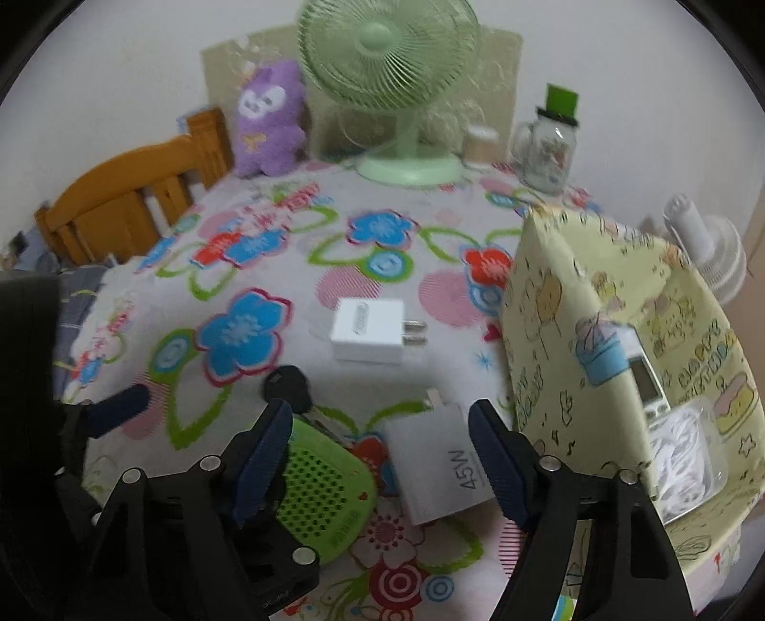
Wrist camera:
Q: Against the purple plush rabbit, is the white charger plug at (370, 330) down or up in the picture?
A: down
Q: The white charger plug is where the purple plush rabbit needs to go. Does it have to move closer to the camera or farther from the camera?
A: closer
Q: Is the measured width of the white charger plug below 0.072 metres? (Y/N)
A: Y.
